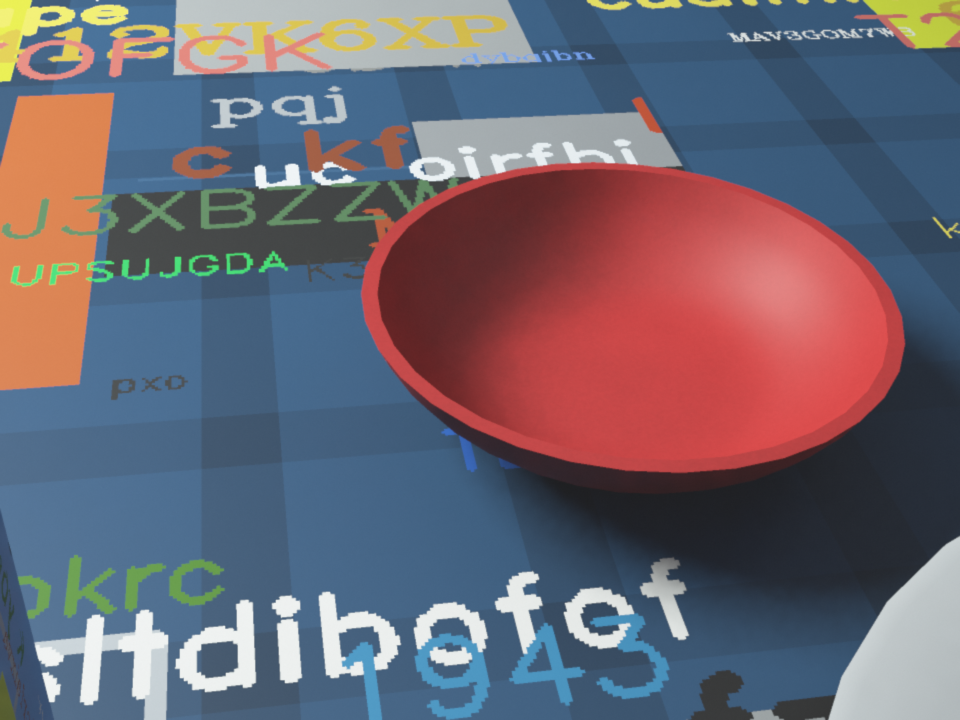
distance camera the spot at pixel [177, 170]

The spot at pixel [177, 170] sits about 32.4 centimetres away.

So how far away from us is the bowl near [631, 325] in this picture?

Around 27.2 centimetres.

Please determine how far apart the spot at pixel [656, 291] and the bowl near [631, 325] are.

My estimate is 1.3 centimetres.

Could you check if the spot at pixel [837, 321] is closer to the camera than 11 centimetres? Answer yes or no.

No.

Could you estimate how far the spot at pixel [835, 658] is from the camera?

Close to 20.7 centimetres.

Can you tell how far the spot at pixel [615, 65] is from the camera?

That's 38.5 centimetres.

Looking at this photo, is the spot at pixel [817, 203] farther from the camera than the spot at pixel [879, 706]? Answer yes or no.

Yes.

